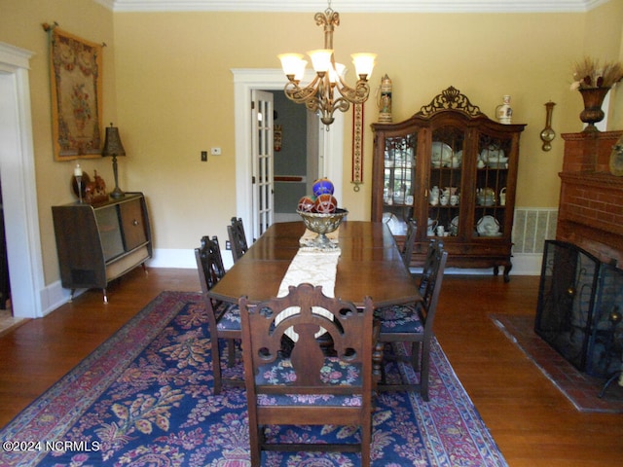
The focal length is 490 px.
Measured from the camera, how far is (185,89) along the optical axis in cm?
513

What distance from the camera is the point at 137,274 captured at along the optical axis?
5148 mm

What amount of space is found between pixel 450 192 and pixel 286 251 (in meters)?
2.54

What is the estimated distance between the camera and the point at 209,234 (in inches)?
214

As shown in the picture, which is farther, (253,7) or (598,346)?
(253,7)

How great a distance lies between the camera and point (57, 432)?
2359 millimetres

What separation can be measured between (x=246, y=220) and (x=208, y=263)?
8.89ft

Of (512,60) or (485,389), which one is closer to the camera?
(485,389)

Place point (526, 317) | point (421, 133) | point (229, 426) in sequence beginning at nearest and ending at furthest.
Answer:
point (229, 426) → point (526, 317) → point (421, 133)

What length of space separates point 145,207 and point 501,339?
3.70 metres

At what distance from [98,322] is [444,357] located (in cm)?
259

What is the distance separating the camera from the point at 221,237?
5449 mm

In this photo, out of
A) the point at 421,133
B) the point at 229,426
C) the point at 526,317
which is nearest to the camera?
the point at 229,426

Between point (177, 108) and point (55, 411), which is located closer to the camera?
point (55, 411)

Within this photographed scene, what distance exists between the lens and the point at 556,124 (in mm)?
5027

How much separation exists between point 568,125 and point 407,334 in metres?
3.61

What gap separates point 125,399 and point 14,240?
1.90 m

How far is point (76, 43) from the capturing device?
431cm

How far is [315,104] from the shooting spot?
3393mm

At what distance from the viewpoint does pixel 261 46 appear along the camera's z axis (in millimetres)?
5020

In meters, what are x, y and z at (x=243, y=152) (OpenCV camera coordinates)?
(-0.72, -0.86, 5.19)

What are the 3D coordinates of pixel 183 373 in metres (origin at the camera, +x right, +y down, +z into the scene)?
(-0.78, 0.85, 2.98)

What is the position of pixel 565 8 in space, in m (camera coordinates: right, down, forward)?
(2.52, -2.24, 4.85)
